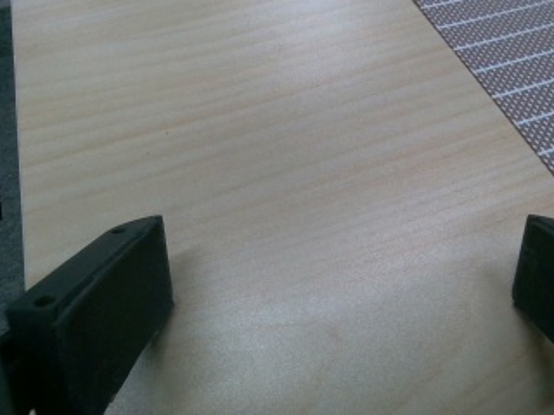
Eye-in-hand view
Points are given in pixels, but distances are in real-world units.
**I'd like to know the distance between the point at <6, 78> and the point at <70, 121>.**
The distance from the point at <6, 78> to the point at <70, 121> is 141.0 cm.

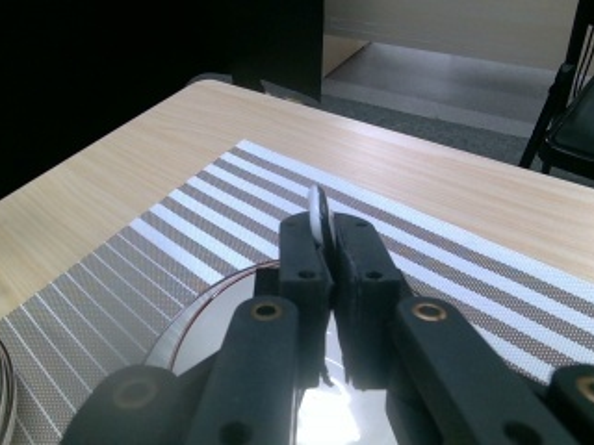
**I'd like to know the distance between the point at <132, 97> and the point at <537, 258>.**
The distance from the point at <132, 97> to the point at <537, 258> is 138.8 cm.

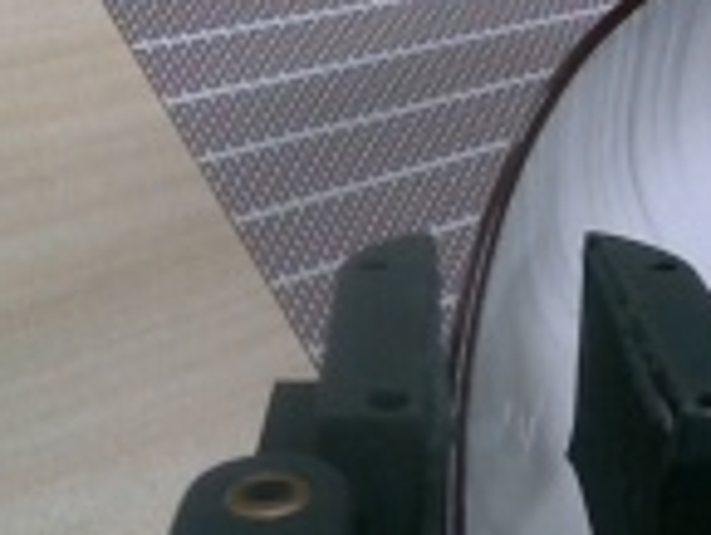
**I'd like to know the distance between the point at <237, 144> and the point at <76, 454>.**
The distance from the point at <237, 144> to the point at <76, 454> is 6.2 cm.

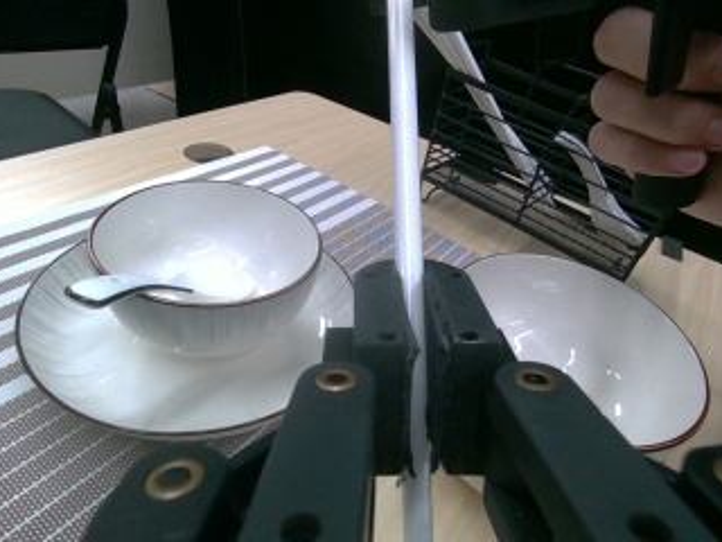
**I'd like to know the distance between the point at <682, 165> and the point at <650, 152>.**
The distance from the point at <682, 165> to the point at <650, 152> is 1.2 cm.

